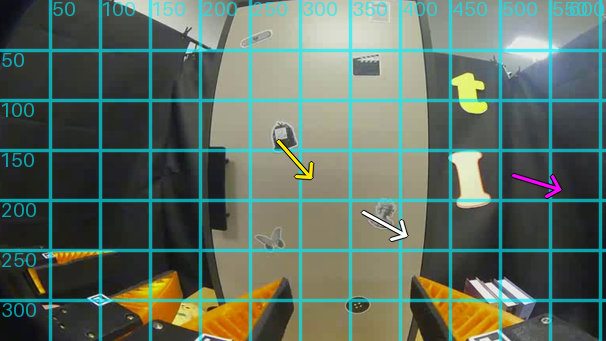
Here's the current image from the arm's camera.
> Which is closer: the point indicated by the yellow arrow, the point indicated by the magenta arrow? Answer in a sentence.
Looking at the point indicated by the yellow arrow and the point indicated by the magenta arrow, the camera sits closer to the point indicated by the yellow arrow.
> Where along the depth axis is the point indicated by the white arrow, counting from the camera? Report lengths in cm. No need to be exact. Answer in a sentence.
The point indicated by the white arrow appears at a camera distance of 28 centimetres.
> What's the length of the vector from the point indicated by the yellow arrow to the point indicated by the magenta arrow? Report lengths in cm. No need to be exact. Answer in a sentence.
As the crow flies, the point indicated by the yellow arrow to the point indicated by the magenta arrow is 77 centimetres.
